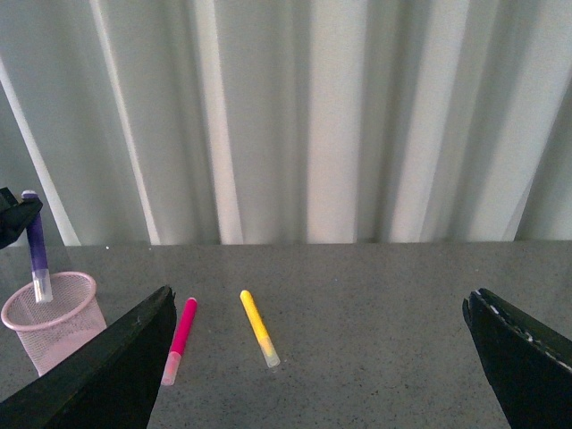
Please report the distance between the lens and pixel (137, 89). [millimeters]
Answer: 520
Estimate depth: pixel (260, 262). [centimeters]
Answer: 60.8
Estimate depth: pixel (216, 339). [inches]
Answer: 18.1
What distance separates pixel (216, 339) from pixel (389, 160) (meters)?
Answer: 0.408
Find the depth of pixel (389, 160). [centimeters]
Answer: 62.3
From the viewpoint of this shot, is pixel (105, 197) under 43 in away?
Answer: yes
